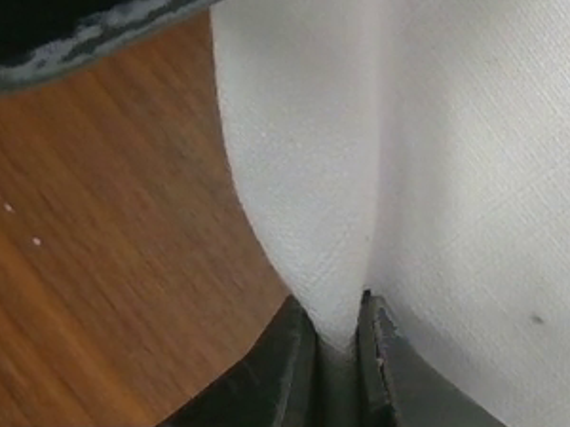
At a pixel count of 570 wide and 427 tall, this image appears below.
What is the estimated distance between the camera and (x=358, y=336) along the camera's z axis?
0.420 feet

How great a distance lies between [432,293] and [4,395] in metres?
0.111

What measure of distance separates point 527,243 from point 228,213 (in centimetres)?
6.1

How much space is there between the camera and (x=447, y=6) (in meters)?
0.128

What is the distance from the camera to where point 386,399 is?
3.57 inches

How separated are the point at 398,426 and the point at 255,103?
7.0 cm

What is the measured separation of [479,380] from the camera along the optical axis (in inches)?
5.70

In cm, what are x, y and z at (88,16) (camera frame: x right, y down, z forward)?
(-1.6, -1.6, 6.1)

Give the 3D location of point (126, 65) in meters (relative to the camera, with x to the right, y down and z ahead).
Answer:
(-0.033, -0.031, 0.158)

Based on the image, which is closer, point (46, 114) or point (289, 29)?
point (289, 29)

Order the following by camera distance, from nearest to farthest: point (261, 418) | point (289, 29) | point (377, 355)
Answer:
1. point (261, 418)
2. point (377, 355)
3. point (289, 29)

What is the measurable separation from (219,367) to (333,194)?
5.5 centimetres

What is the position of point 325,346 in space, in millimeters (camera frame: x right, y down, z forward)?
(7, 23, 129)

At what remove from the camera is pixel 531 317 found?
0.453 ft

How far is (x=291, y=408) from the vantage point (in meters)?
0.089

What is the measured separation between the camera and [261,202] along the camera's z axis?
136 mm

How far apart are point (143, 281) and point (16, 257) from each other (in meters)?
0.032

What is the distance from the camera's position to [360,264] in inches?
5.43

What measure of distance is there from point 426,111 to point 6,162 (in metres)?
0.096

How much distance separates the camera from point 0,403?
0.620ft

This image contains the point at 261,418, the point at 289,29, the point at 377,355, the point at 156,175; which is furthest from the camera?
the point at 156,175

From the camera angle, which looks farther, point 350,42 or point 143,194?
point 143,194

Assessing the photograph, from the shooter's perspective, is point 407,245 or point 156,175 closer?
point 407,245
